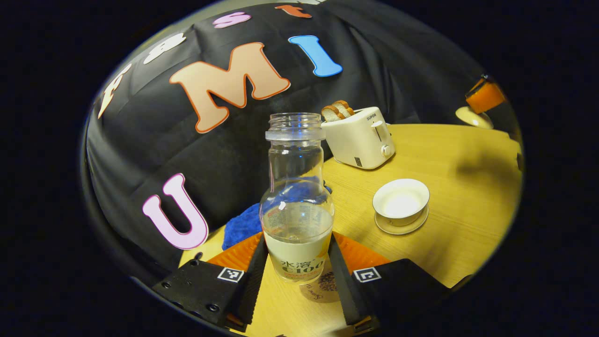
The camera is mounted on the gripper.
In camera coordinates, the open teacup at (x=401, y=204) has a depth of 20 centimetres.
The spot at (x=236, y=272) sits 6 centimetres from the camera.
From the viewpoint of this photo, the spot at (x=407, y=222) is 17 centimetres away.
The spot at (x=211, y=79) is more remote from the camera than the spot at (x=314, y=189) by 24 centimetres.
